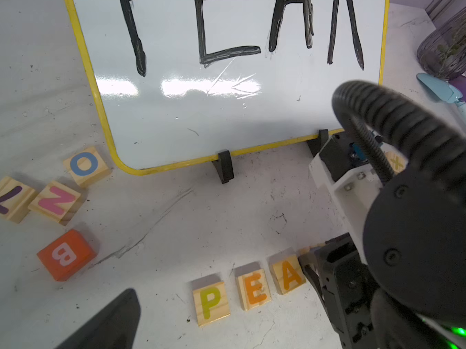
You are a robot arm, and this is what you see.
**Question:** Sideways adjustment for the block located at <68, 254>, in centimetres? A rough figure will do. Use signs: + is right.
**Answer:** -17

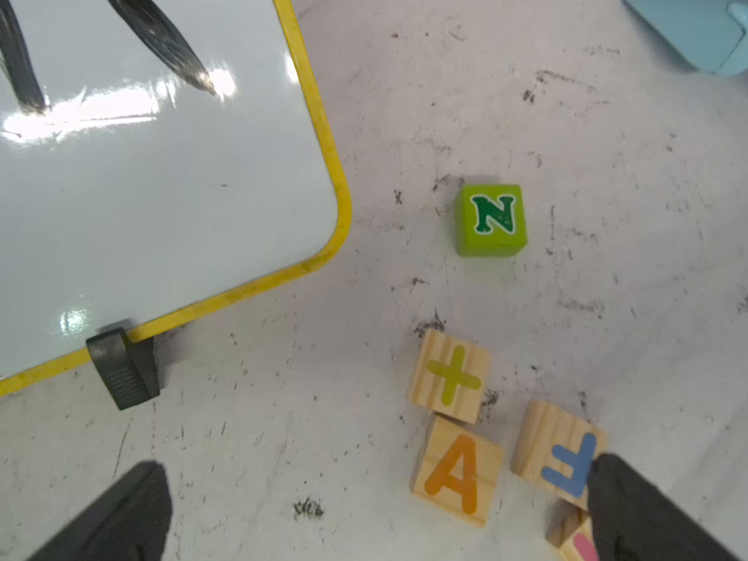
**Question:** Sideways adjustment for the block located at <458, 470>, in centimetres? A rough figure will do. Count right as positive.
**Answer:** 3

